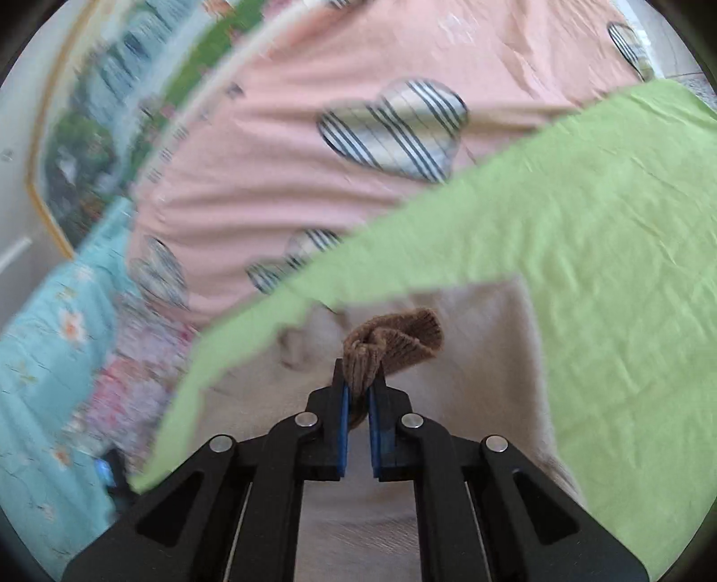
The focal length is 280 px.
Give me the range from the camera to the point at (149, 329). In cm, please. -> Depth: 57.8 cm.
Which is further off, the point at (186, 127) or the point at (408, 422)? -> the point at (186, 127)
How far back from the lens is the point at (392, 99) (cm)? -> I'd say 32.5 cm.
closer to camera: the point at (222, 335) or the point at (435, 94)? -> Going with the point at (435, 94).
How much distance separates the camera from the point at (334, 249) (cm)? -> The camera is 46.0 cm from the point at (334, 249).
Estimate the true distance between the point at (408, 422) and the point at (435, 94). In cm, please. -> My estimate is 42.2 cm.
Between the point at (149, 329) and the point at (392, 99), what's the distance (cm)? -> 75.9 cm
